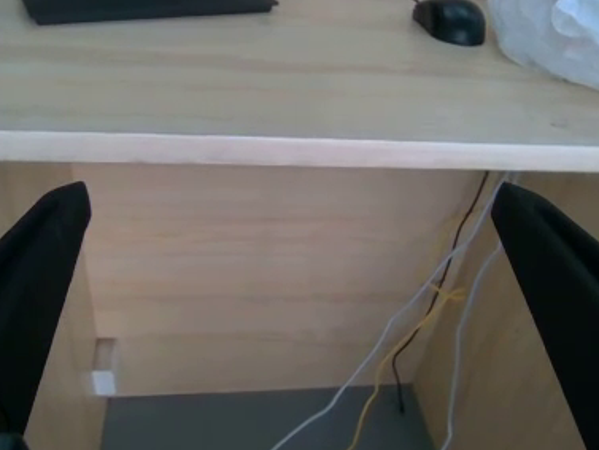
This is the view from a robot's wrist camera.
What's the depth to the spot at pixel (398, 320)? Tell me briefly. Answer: The depth is 1.154 meters.
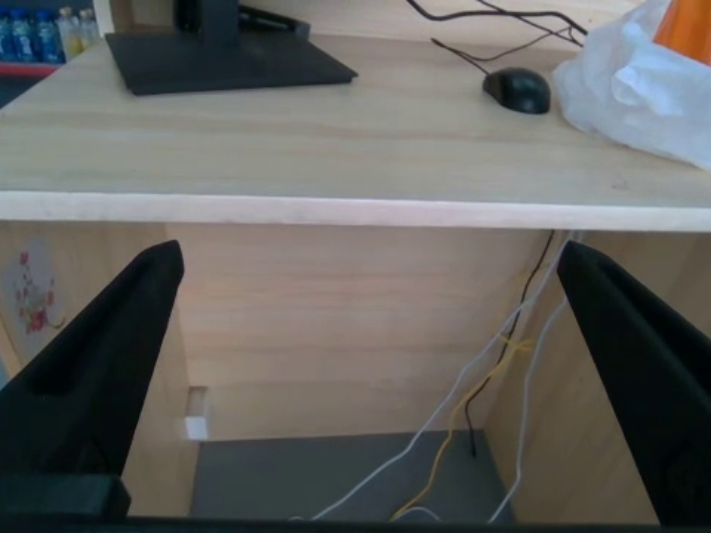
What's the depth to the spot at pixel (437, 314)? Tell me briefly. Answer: The depth is 1.019 meters.
